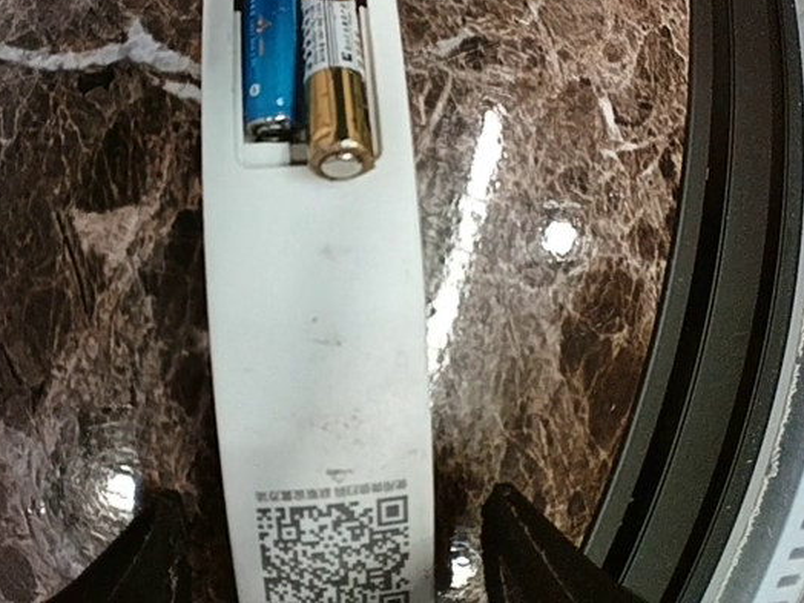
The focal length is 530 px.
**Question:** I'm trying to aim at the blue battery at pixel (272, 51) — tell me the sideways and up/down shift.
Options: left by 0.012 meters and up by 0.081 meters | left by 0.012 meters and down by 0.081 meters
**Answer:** left by 0.012 meters and up by 0.081 meters

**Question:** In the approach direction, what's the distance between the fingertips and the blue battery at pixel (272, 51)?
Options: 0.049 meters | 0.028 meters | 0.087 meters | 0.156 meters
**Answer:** 0.028 meters

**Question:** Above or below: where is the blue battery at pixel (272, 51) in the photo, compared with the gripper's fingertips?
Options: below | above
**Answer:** above

